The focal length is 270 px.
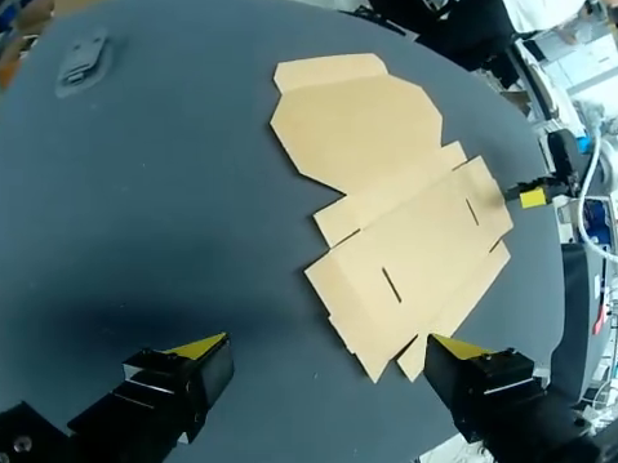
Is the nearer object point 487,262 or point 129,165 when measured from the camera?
point 129,165

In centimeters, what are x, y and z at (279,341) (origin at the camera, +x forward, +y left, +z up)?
(23.0, 2.8, -9.8)

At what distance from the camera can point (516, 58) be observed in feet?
3.020

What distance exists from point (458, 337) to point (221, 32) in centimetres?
51.4

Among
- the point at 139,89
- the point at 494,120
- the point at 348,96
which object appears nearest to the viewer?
the point at 139,89

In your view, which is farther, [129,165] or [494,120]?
[494,120]

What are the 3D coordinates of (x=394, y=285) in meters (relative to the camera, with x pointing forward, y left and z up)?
(0.282, -0.092, -0.059)

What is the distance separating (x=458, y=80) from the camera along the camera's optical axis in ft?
1.457

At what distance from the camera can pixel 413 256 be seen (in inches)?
11.79

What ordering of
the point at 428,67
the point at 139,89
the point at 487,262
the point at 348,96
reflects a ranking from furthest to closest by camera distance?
1. the point at 428,67
2. the point at 487,262
3. the point at 348,96
4. the point at 139,89

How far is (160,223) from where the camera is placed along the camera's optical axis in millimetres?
214

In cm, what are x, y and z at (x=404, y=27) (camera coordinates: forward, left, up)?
(113.5, -50.3, 115.4)

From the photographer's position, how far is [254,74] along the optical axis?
276 millimetres

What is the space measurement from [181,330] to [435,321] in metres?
0.281

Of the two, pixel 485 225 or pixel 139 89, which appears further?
pixel 485 225

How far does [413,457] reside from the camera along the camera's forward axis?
0.809 ft

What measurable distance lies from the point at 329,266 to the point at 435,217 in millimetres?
166

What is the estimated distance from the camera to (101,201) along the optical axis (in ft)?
0.644

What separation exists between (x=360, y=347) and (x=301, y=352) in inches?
2.48

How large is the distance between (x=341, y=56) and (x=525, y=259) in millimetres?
494

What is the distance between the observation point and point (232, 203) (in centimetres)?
24.1

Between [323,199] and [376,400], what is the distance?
0.737 ft

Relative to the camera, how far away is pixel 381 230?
0.290m
